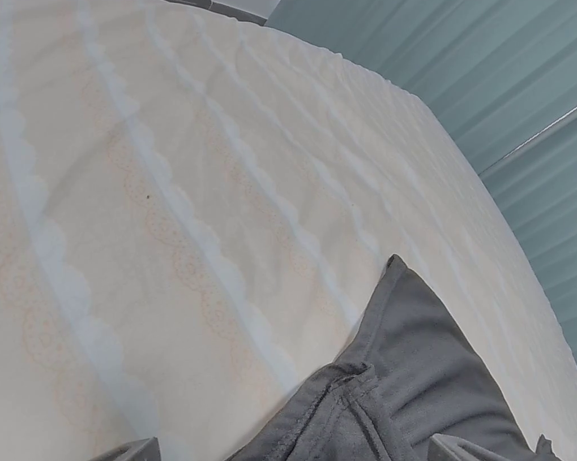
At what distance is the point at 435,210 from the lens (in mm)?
445

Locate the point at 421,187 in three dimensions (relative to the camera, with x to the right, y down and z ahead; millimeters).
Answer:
(214, -76, 462)

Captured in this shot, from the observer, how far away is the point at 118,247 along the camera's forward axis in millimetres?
136

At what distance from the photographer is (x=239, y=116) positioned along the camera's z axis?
0.270m

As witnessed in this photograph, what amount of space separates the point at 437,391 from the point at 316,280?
14.3 centimetres

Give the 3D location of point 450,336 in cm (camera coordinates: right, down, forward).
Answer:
(16.2, 9.9, 25.4)

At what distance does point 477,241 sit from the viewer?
526mm

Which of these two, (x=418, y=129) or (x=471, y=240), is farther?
(x=418, y=129)

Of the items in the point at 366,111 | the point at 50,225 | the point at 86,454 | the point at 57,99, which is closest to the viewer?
the point at 86,454

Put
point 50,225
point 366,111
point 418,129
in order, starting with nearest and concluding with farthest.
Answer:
1. point 50,225
2. point 366,111
3. point 418,129

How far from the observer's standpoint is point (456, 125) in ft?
4.591

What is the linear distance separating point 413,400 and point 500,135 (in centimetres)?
155.7

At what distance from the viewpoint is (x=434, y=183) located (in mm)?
541

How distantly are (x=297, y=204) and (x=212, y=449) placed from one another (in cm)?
18.4

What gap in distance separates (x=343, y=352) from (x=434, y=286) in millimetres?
185

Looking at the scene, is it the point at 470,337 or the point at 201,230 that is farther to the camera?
the point at 470,337

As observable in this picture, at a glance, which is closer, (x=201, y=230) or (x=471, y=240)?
(x=201, y=230)

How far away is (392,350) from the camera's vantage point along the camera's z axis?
0.204 metres

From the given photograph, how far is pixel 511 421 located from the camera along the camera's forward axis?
25.3 cm

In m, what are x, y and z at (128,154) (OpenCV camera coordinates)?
(-0.098, -0.050, 0.172)

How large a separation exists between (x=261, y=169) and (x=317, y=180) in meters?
0.062

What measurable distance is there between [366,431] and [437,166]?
65.8 centimetres

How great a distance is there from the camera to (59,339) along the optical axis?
98 mm
